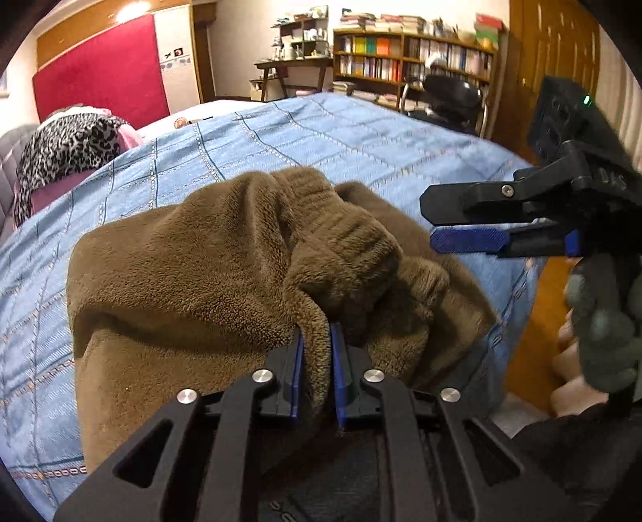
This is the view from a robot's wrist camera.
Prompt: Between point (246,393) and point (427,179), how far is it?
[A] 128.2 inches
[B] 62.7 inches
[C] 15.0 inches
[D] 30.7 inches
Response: C

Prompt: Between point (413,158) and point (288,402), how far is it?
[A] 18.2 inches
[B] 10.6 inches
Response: A

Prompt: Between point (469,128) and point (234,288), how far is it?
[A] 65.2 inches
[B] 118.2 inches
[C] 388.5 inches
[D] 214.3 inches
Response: A

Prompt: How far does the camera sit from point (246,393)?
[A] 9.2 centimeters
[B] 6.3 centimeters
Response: B

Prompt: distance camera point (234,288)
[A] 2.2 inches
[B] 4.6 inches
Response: B

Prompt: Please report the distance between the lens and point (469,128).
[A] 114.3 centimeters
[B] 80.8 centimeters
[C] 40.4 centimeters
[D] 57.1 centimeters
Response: A

